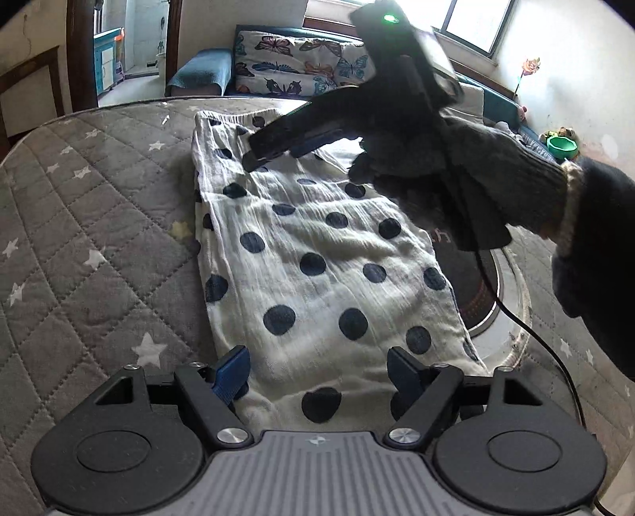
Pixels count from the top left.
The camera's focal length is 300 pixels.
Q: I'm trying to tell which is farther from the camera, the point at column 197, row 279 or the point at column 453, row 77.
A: point at column 197, row 279
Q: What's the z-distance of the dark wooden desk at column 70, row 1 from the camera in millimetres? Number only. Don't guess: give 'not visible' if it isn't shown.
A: not visible
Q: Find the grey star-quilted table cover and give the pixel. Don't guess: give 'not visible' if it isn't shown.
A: column 99, row 222
